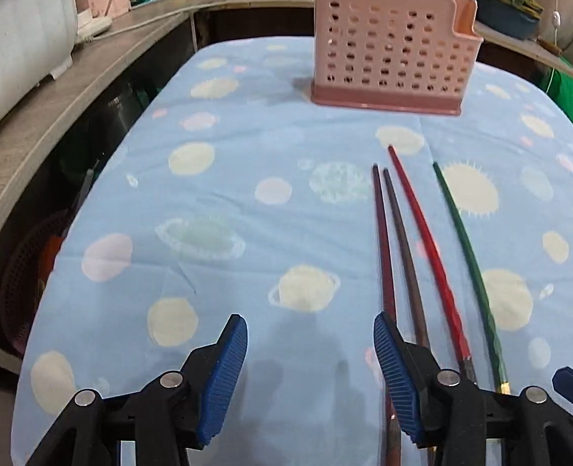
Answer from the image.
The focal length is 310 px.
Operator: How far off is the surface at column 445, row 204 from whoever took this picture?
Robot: 235 millimetres
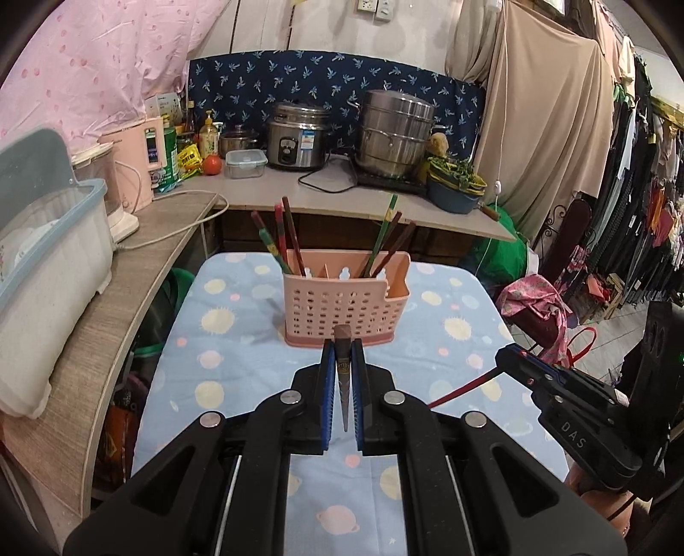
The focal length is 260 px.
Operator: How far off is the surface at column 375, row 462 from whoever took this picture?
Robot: 282 millimetres
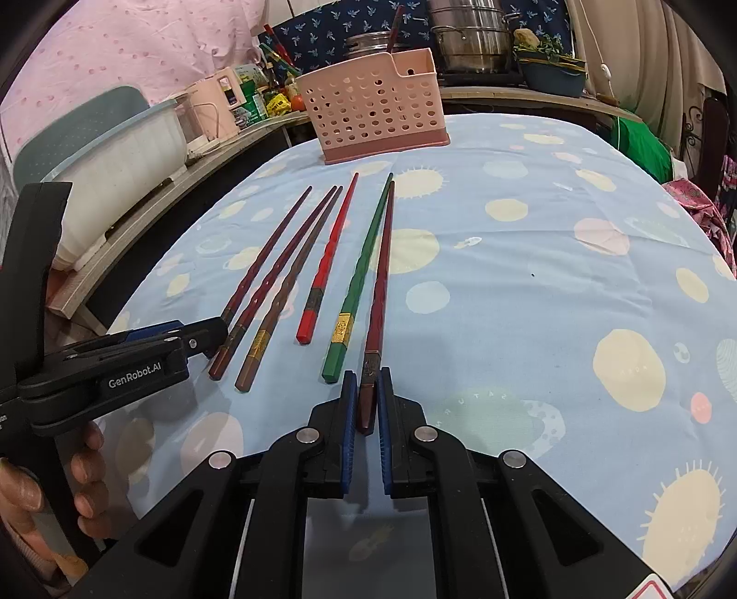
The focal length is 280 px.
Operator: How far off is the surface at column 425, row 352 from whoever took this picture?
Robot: 135 millimetres
